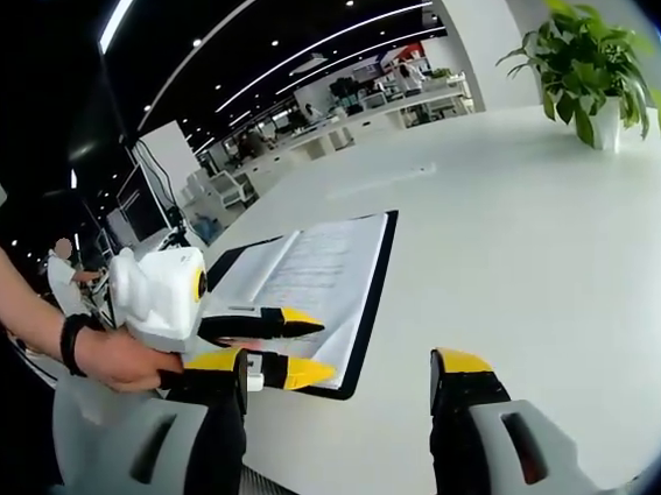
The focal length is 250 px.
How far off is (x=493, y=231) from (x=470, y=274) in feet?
0.268

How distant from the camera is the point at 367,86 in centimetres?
424.4

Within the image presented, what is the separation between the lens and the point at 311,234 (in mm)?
453

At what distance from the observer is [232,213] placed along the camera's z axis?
355.7 centimetres

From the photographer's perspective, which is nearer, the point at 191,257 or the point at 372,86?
the point at 191,257

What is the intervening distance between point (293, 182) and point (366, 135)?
1642 millimetres

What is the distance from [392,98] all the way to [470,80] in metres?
2.235

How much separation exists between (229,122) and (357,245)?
19.260 feet

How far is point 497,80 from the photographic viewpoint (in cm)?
166.1

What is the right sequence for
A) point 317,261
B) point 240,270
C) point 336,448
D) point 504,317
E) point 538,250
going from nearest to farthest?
point 336,448 < point 504,317 < point 538,250 < point 317,261 < point 240,270

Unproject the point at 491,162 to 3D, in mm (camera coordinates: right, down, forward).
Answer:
(332, -176, 408)

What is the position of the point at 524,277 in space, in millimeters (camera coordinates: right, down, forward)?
(195, 31, 191)

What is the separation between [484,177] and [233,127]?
19.216ft

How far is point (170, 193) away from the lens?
11.961 feet

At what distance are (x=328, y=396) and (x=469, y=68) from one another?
299.1cm

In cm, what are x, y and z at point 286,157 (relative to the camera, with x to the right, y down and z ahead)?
(-51.1, -103.3, 267.4)

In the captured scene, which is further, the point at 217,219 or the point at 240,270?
the point at 217,219

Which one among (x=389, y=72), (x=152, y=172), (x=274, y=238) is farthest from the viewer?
(x=389, y=72)

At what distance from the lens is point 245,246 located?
610mm

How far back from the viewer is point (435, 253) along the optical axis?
0.286 metres

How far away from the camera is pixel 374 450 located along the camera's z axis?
0.446ft

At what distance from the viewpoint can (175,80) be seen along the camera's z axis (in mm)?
2681

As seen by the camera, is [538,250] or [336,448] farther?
[538,250]
